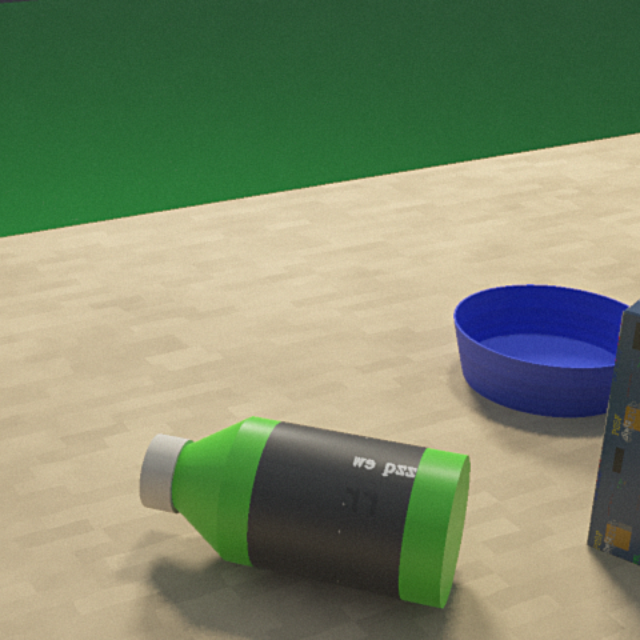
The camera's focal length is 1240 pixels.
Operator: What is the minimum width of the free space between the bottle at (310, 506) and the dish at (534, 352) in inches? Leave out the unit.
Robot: 5
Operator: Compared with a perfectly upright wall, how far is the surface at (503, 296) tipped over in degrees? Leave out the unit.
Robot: 12
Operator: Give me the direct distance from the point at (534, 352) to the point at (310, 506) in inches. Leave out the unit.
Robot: 10
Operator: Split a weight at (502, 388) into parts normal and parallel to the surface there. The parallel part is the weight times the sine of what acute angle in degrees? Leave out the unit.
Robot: 76
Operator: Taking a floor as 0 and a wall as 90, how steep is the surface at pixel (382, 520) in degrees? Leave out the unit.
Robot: 59
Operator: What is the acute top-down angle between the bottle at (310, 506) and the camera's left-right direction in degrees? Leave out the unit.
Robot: 16
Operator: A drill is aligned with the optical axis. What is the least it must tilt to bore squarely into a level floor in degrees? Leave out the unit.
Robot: 65
